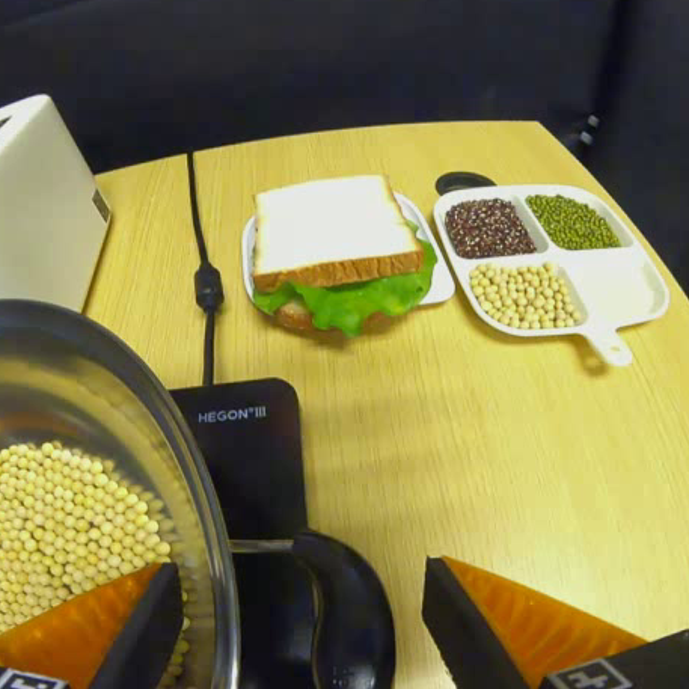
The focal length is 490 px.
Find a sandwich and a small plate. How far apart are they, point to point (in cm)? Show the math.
Sandwich: at (344, 258), depth: about 26.9 cm
Small plate: at (445, 278), depth: about 29.5 cm
Offset in the image plane: about 6.8 cm
Depth offset = 29.5 - 26.9 = 2.6 cm
Straight-line distance = sqrt(offset in the image plane^2 + depth offset^2) = sqrt(6.8^2 + 2.6^2) = 7.3 cm
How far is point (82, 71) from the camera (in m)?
0.46
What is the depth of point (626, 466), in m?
0.21
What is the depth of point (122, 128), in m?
0.55
